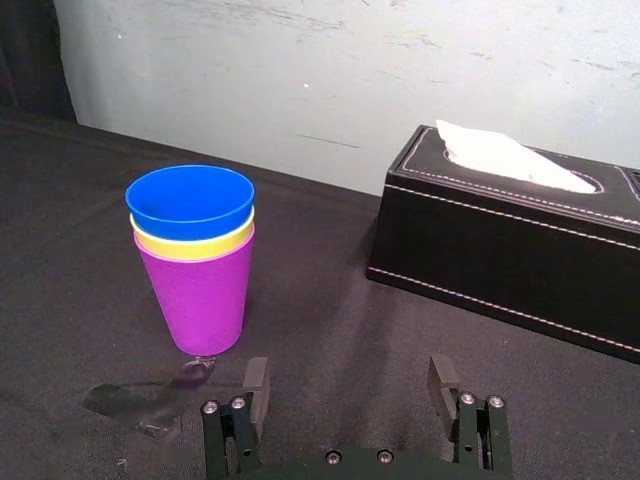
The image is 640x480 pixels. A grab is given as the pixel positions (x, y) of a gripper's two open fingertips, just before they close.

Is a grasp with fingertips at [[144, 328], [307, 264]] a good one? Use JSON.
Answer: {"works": false, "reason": "misses"}

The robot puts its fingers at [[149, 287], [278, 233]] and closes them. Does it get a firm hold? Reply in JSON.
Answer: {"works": true}

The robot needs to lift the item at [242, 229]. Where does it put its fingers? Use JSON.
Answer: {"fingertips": [[113, 245], [272, 230]]}

